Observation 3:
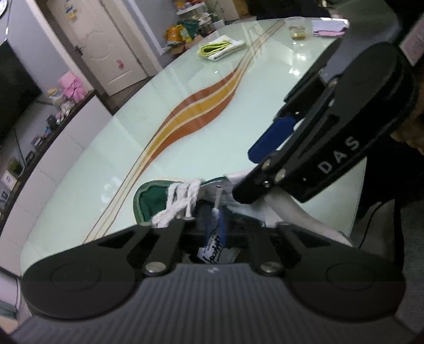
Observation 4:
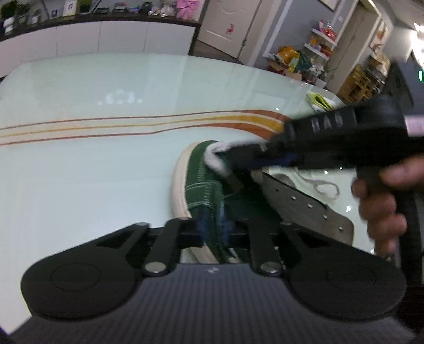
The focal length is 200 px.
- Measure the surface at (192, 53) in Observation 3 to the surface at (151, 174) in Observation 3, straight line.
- Roughly 0.56 m.
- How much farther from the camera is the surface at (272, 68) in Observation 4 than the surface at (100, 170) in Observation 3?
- 1.83 m.
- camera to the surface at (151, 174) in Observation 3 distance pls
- Roughly 0.32 m.
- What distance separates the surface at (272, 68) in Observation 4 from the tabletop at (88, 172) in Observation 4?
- Roughly 2.55 m.
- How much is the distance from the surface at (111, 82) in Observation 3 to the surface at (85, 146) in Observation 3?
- Roughly 1.40 m.
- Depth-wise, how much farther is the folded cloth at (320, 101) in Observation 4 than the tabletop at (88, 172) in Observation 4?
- Roughly 0.38 m.
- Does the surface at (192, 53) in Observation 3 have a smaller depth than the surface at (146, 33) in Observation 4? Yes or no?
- Yes.
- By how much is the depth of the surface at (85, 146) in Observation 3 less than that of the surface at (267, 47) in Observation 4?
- 0.68 m.
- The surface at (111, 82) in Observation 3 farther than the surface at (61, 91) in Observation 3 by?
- Roughly 1.04 m.
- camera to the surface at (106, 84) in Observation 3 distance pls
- Roughly 2.30 m.
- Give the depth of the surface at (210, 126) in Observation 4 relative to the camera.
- Roughly 0.34 m.
